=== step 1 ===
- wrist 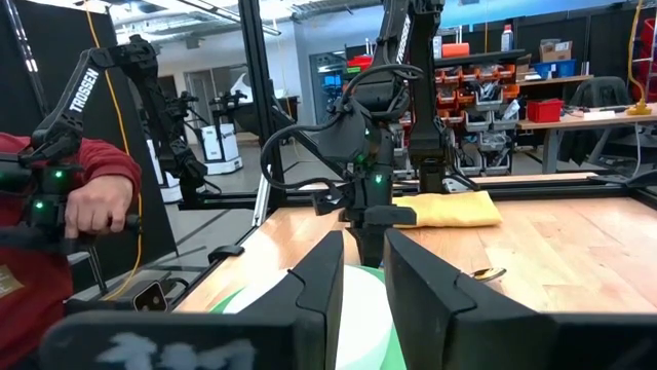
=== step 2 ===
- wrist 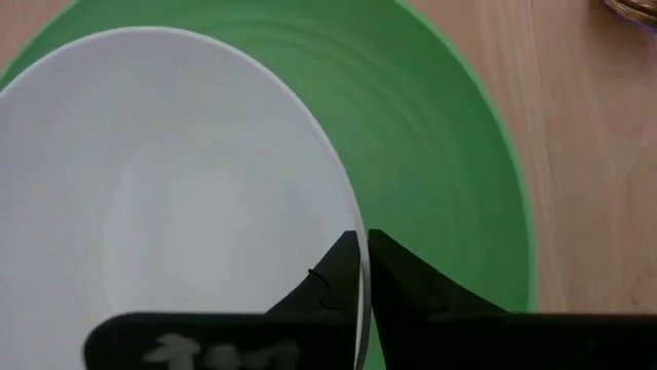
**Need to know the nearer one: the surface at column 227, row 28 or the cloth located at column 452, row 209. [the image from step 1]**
Pretty sure it's the cloth located at column 452, row 209.

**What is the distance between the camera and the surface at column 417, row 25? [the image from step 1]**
Roughly 0.6 meters.

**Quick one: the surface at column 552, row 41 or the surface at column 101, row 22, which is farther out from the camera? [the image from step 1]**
Probably the surface at column 552, row 41.

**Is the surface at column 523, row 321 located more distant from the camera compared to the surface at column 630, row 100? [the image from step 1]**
No

